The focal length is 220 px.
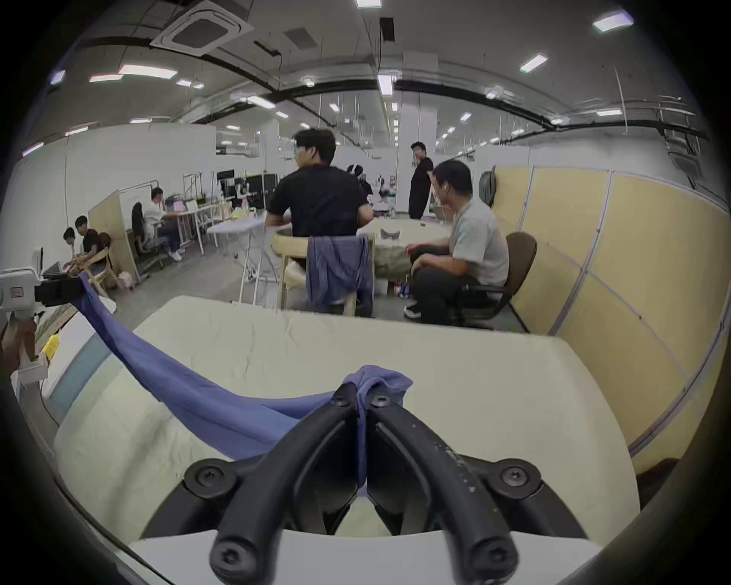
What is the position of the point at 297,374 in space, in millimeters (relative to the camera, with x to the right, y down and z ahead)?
(-196, 235, 578)

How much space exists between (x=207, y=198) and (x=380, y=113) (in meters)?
5.785

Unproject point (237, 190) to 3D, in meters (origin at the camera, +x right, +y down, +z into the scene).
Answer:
(-3.548, -2.832, 4.861)

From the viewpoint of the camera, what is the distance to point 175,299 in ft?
2.804

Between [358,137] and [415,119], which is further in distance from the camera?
[358,137]

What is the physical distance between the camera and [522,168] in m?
1.566

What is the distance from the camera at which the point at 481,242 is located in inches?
35.51

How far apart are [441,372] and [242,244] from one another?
373.3 cm

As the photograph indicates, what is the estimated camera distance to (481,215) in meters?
0.906

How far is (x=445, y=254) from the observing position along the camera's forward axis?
50.34 inches

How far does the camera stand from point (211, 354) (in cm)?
59.7

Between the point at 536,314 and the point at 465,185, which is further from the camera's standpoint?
the point at 536,314

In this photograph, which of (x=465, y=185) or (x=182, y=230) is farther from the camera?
(x=182, y=230)

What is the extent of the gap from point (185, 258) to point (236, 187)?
10.717 ft

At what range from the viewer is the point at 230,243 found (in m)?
3.363

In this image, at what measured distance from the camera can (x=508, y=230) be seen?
1.911 metres

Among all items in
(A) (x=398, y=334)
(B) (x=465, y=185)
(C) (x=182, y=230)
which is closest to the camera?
(A) (x=398, y=334)

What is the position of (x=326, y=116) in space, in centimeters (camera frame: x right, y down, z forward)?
(-135.3, -607.4, 573.1)

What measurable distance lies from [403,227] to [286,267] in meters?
1.390

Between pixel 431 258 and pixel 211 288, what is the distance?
2199 millimetres

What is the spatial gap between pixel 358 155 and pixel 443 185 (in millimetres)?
6765

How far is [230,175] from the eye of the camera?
4.915 m

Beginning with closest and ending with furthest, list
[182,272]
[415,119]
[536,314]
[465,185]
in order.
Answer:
[465,185]
[536,314]
[182,272]
[415,119]
